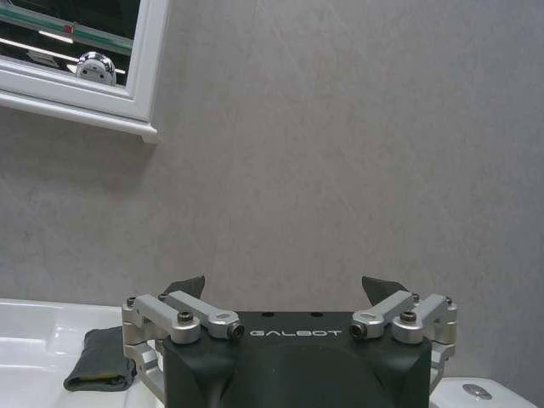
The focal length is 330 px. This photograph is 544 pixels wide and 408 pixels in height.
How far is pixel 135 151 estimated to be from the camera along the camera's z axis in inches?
26.80

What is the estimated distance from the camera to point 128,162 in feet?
2.228

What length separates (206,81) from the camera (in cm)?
69.5

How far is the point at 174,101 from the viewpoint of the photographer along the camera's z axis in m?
0.687
